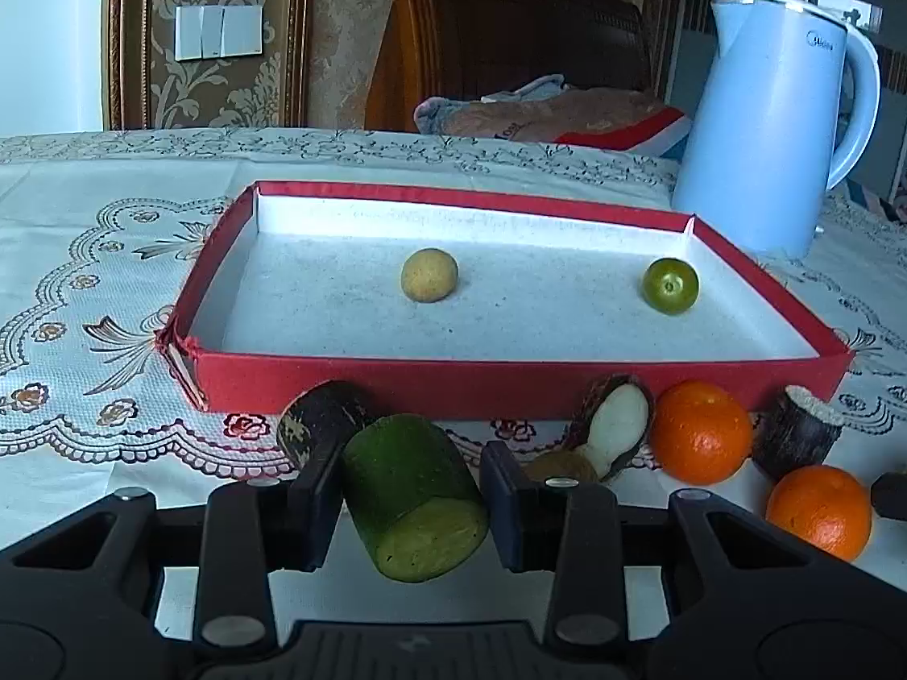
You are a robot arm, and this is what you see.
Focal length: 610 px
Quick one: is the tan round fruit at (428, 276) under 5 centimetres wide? Yes
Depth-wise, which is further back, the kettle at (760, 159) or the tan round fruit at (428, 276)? The kettle
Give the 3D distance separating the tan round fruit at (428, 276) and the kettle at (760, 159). 34.4 centimetres
